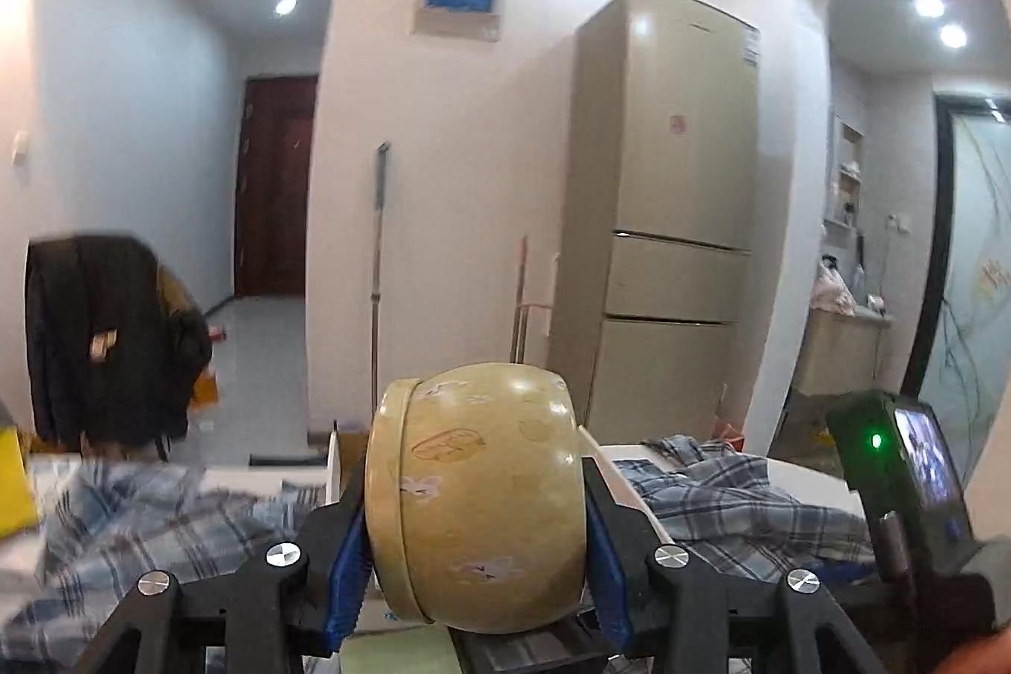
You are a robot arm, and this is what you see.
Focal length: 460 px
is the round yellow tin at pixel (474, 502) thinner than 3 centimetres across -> no
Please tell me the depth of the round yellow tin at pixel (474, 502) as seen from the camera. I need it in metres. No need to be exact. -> About 0.09 metres.
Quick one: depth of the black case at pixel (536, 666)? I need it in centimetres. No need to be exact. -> It's 20 centimetres away.
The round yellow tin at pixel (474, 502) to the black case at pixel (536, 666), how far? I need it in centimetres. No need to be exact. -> I get 18 centimetres.
